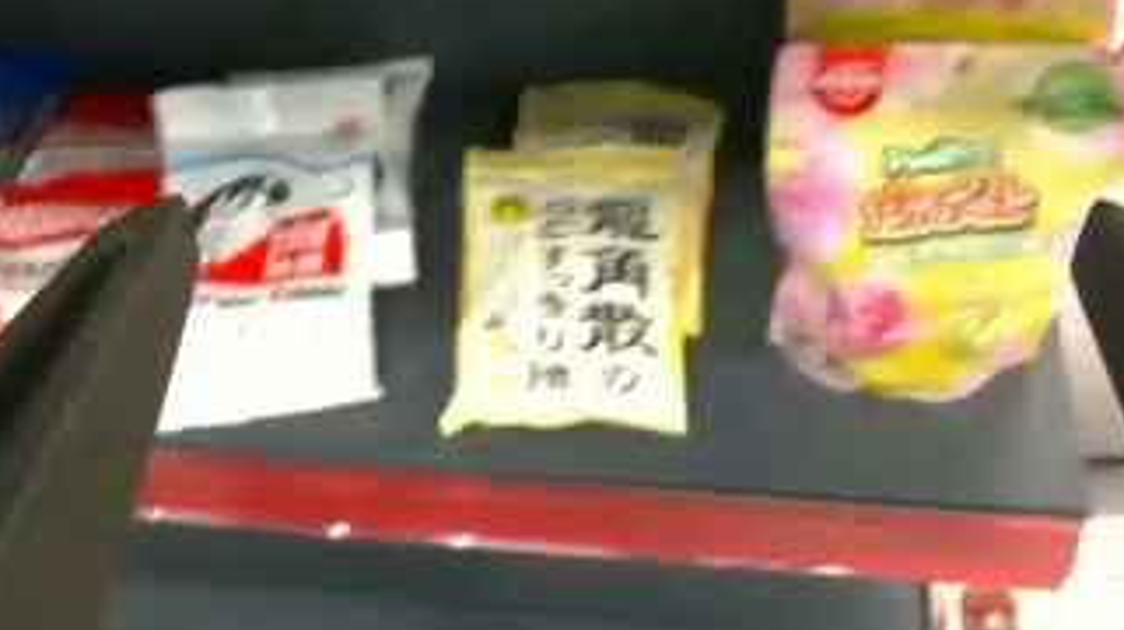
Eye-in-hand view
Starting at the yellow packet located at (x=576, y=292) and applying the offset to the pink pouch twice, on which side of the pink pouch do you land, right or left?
right

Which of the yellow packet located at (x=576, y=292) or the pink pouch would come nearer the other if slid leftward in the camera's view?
the pink pouch

